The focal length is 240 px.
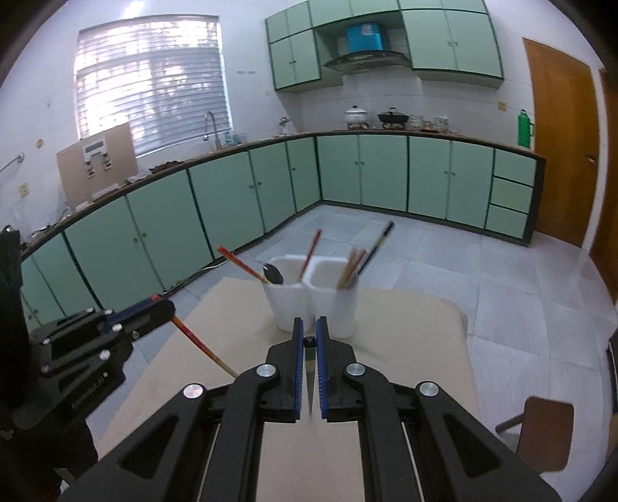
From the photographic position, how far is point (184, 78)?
1366 mm

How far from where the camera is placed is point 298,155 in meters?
2.035

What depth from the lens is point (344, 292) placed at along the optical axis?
12.60 inches

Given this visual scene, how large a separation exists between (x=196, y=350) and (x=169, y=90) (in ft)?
6.844

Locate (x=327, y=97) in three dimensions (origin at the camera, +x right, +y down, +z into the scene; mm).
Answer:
(216, -1982, 2324)

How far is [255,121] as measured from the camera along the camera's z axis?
6.995 ft

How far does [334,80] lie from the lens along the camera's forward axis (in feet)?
6.490

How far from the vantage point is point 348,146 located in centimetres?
200.8

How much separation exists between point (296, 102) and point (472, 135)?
2097 mm

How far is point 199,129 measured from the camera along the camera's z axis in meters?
1.690

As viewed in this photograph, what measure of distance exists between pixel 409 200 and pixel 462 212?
0.495m

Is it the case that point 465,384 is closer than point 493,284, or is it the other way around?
point 465,384

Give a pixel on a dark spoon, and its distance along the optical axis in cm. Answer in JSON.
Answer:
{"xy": [273, 273], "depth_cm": 38.5}

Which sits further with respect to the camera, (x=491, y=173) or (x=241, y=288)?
(x=491, y=173)

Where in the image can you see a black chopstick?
(310, 377)

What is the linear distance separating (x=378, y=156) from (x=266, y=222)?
113.7 cm

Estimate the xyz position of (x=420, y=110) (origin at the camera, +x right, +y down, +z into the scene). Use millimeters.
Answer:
(1119, -1538, 1828)

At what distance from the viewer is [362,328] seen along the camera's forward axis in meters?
0.409

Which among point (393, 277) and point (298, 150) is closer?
point (393, 277)
